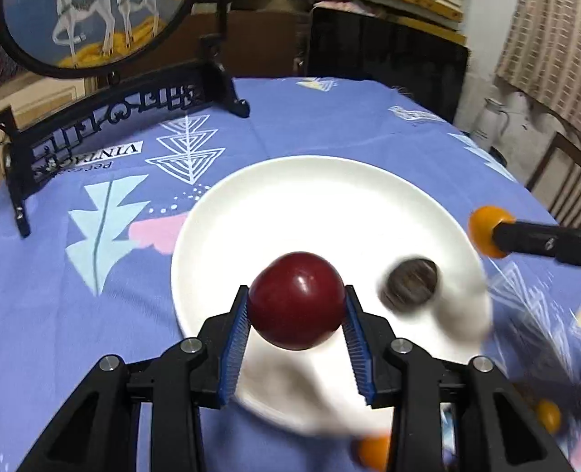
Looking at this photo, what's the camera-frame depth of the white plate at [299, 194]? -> ~27.8 cm
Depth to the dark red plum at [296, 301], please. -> ~9.6 cm
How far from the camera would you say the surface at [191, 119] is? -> ~41.3 cm
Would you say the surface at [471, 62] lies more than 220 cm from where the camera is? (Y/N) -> N
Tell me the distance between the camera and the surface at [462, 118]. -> ~133.0 cm
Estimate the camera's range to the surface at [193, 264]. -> ~19.3 cm
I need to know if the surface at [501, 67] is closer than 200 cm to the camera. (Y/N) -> Y
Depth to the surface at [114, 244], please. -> ~22.7 cm
